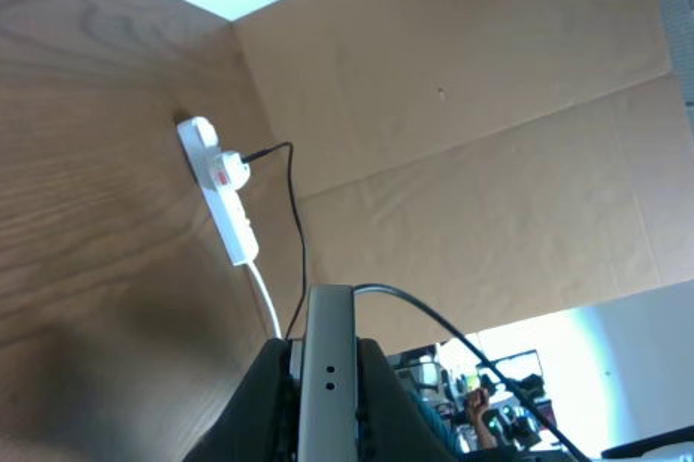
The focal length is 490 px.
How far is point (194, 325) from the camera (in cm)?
52.2
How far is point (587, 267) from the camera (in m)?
0.952
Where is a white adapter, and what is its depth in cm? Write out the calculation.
Position in the image: (223, 173)
Edges: (198, 116), (257, 254)
Size in pixels = √((257 - 198)² + (254 - 116)²) = 150 px
Actual size ≈ 20.5 cm
Depth = focal length × actual size / size in pixels = 490 × 20.5 / 150 = 67.0 cm
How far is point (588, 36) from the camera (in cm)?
88.1
